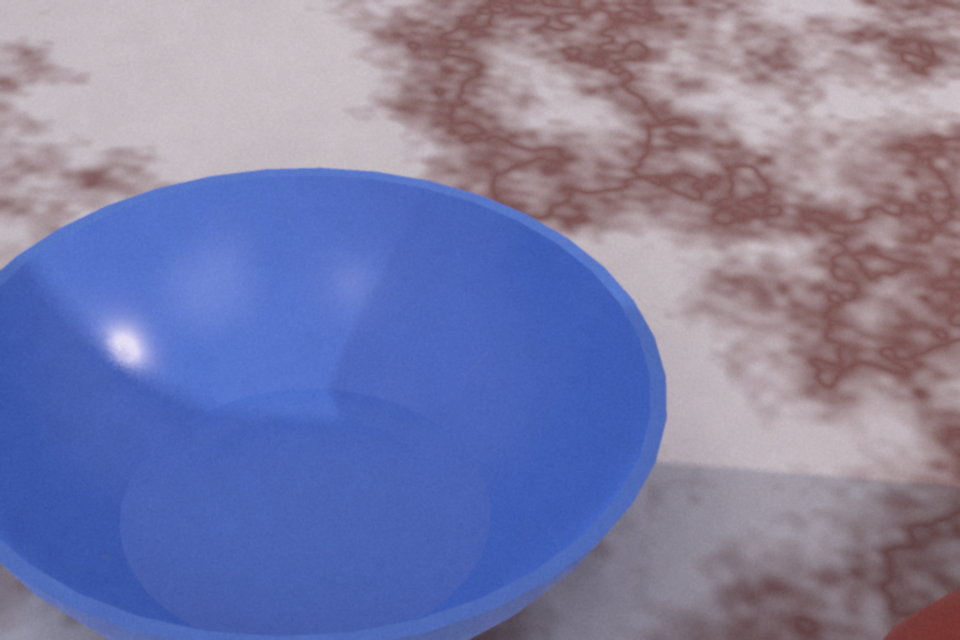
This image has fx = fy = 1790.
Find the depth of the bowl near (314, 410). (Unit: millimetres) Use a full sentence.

The camera's distance to the bowl near (314, 410) comes out to 375 mm.

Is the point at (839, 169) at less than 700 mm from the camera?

yes

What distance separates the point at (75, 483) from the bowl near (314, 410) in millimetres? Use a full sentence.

The direct distance between the point at (75, 483) and the bowl near (314, 410) works out to 54 mm.

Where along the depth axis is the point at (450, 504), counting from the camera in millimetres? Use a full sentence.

The camera is separated from the point at (450, 504) by 355 mm.

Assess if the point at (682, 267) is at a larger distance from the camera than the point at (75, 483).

yes

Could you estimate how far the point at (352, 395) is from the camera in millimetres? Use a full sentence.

The range from the camera to the point at (352, 395) is 379 mm.

